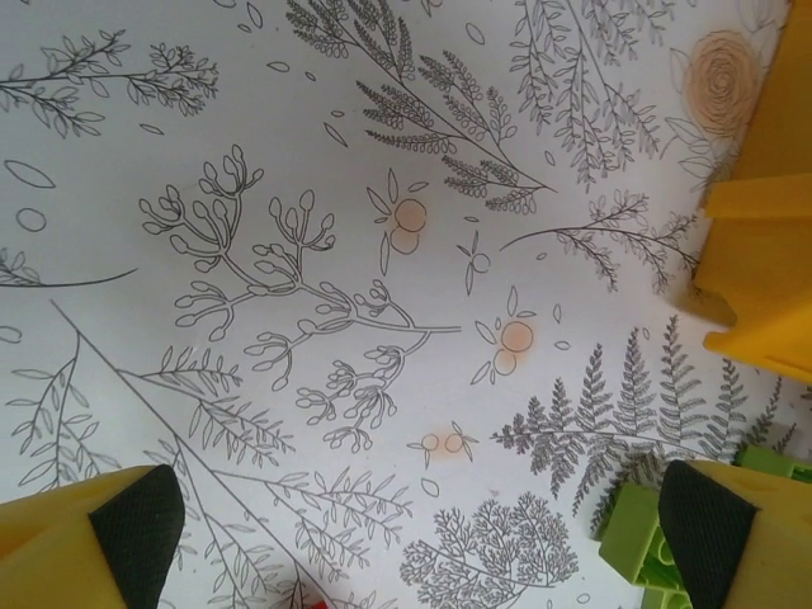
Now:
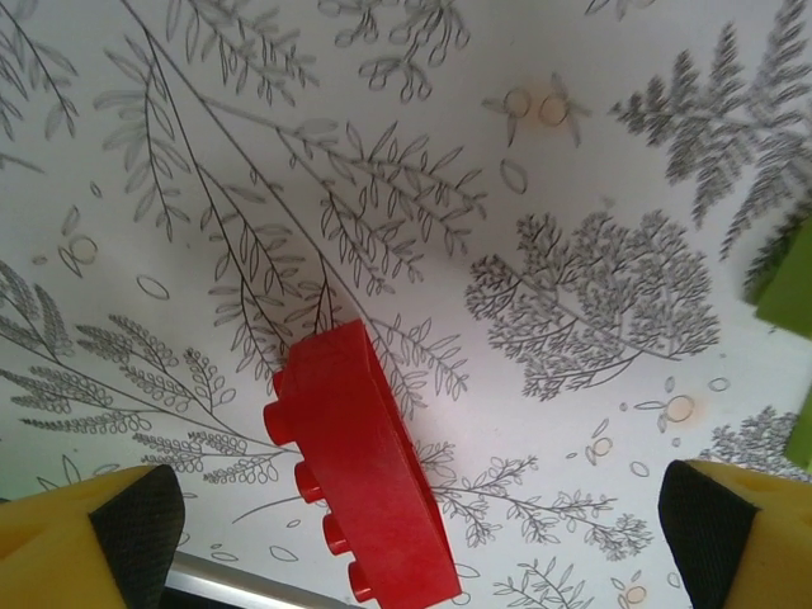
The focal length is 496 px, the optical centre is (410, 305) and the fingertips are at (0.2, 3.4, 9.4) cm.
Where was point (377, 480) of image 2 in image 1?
out of view
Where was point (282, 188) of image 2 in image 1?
[267, 520]
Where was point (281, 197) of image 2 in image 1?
[266, 526]
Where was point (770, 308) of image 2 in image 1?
[608, 544]
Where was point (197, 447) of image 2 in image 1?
out of view
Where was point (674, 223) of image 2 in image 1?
[539, 498]
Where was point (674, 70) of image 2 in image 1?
[529, 408]
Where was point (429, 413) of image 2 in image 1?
out of view
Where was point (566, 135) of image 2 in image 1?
[463, 456]
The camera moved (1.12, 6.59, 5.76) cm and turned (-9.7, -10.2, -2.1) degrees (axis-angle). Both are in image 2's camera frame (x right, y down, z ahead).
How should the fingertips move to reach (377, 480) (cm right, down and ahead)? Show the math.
Same point in image 1: out of view, so can't triangulate
Estimated depth: about 10.3 cm
Right of the camera = (x - centre x) * depth / focal length = (377 - 410) * 10.3 / 496 = -0.7 cm
Down from the camera = (y - centre y) * depth / focal length = (480 - 305) * 10.3 / 496 = 3.6 cm
Offset = (right, down, depth) - fingertips = (-0.7, 3.6, 10.3) - (0.2, 3.4, 9.4) = (-0.9, 0.2, 0.9) cm
Between the fingers? maybe
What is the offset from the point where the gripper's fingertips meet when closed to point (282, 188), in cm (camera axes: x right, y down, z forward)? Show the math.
Same point in image 1: (267, 520)
Lens distortion: small
Without the rotation = (267, 520) rotated by (9.7, 10.2, 2.1) degrees = (359, 417)
Shift in y = 417 - 188 = 229 px
Pixels from centre = 417 - 305 = 112 px
Depth = (focal length * move down - pixels from centre * move ahead) / shift = (496 * 6.59 - 112 * 5.76) / 229 = (3268.64 - 645.12) / 229 = 2623.52 / 229 = 11.5 cm
Right of the camera = (x - centre x) * depth / focal length = (282 - 410) * 11.5 / 496 = -3.0 cm
Down from the camera = (y - centre y) * depth / focal length = (188 - 305) * 11.5 / 496 = -2.7 cm
Offset = (right, down, depth) - fingertips = (-3.0, -2.7, 11.5) - (0.2, 3.4, 9.4) = (-3.2, -6.1, 2.1) cm
Between the fingers? no
